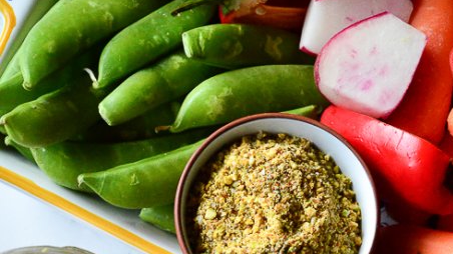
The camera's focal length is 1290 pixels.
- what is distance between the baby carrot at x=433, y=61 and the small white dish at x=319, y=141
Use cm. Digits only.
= 4.6
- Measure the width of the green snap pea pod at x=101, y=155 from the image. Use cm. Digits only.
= 1.7
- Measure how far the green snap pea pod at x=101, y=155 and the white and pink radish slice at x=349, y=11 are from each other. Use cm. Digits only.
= 9.7
